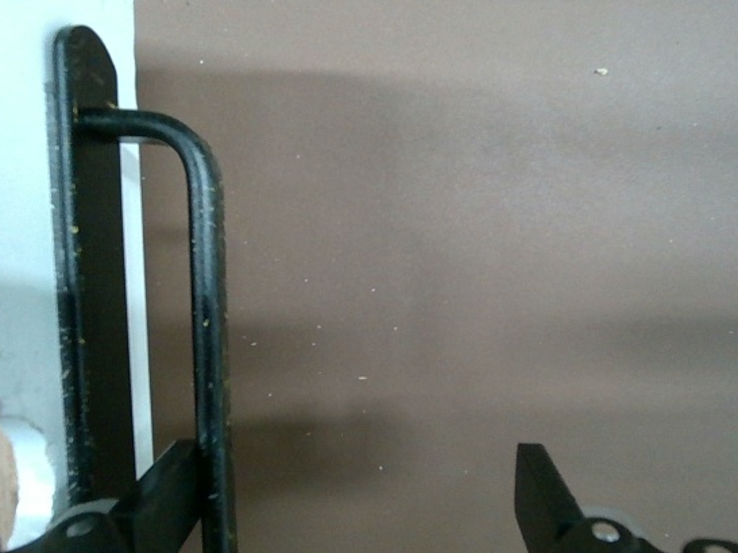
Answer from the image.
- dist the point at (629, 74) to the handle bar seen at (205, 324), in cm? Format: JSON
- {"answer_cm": 26.5}
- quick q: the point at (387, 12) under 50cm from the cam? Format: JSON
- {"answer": true}
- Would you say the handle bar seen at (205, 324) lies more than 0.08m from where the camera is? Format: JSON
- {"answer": true}
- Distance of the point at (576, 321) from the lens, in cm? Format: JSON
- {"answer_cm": 28.6}
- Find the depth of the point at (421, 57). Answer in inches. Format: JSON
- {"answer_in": 11.0}
